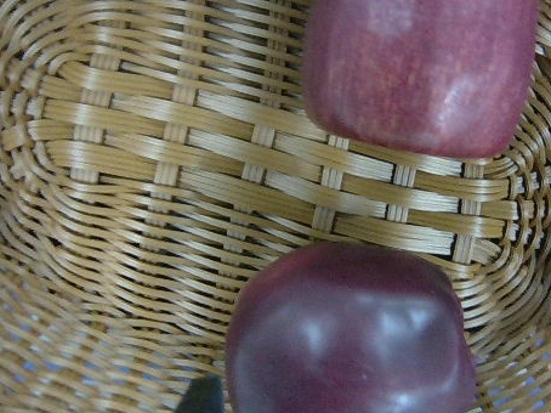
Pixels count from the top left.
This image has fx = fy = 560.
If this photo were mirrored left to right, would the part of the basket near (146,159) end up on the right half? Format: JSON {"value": "yes"}
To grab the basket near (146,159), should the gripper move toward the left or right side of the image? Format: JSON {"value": "left"}
